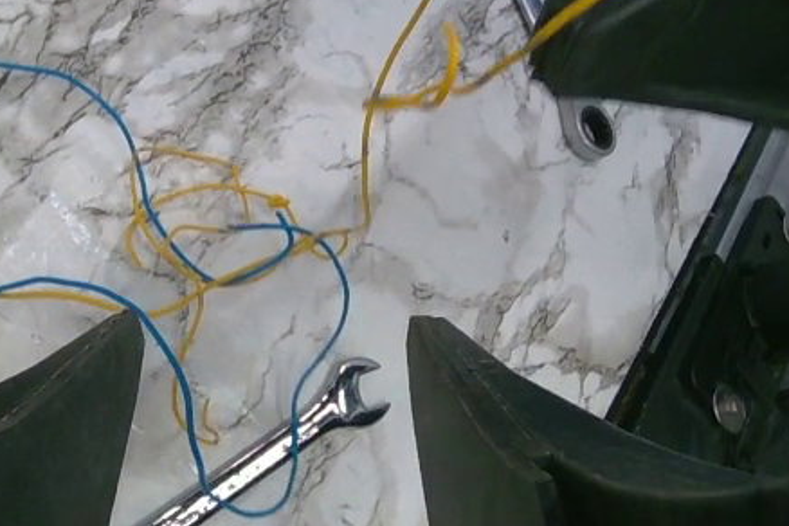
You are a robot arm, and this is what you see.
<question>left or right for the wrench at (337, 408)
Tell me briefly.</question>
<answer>Right, I think.</answer>
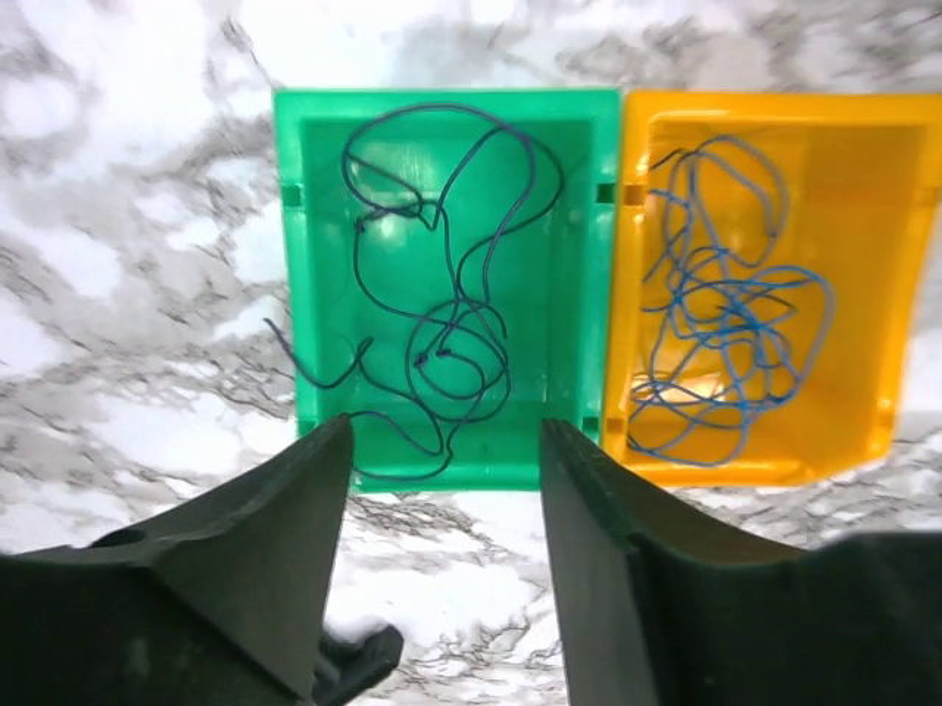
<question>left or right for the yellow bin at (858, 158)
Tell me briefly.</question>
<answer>Right, I think.</answer>
